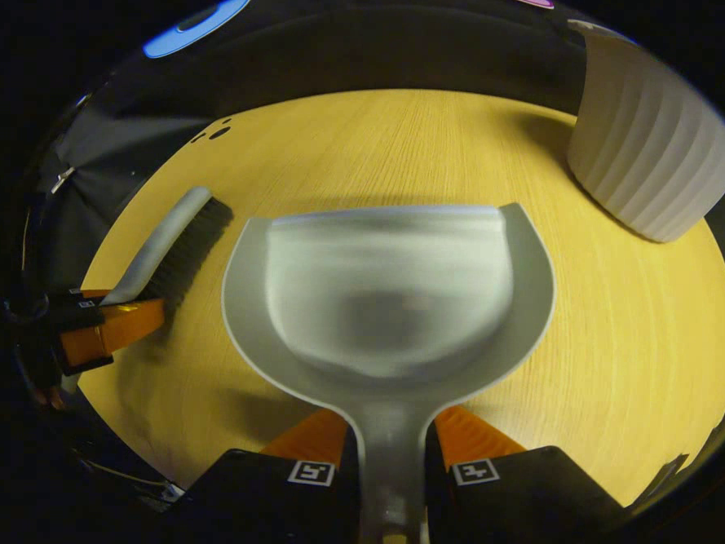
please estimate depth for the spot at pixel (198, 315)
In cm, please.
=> 19.9
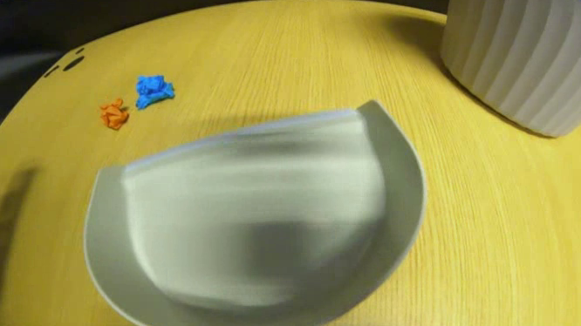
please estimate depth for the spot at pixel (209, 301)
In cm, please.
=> 13.3
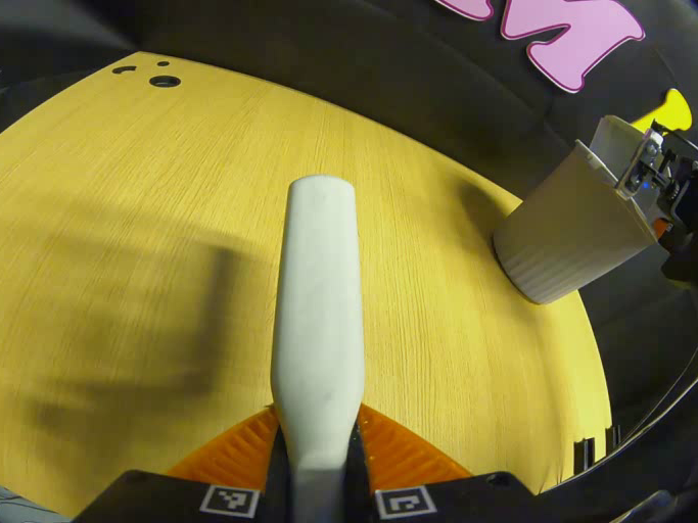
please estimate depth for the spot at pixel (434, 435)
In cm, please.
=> 24.0
